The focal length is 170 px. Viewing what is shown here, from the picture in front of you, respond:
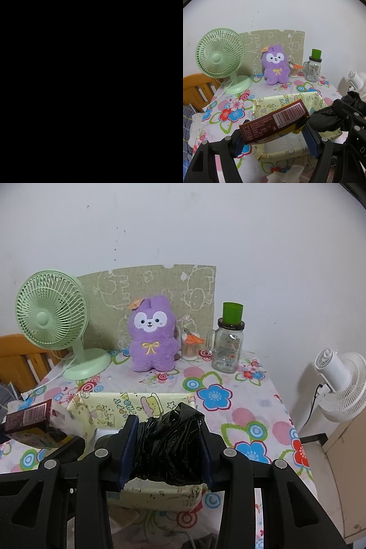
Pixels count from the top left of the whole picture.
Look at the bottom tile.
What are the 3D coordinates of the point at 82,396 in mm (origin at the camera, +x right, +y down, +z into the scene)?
(-165, 49, 248)

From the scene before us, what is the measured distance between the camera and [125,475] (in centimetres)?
6.5

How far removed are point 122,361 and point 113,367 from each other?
0.042m

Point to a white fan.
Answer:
(343, 385)

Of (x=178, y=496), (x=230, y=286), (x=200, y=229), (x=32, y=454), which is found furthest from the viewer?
(x=230, y=286)

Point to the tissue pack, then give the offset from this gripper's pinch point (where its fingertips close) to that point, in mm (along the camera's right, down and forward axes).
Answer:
(28, 416), offset (-110, -4, -34)

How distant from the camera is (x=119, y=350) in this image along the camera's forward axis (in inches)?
23.24

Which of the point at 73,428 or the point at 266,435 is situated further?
the point at 266,435

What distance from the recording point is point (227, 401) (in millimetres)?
381

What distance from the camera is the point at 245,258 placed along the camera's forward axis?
432 millimetres

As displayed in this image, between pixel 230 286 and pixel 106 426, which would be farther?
pixel 230 286

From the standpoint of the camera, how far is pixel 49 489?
3.8cm

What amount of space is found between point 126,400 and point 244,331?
1.506ft

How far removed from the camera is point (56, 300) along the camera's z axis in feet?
0.929

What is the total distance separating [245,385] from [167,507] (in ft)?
1.147

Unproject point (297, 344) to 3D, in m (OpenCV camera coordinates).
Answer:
(0.454, -0.091, 0.573)

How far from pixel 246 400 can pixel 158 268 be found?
0.435 m

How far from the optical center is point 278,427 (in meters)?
0.312

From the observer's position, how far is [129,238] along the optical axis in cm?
39.6
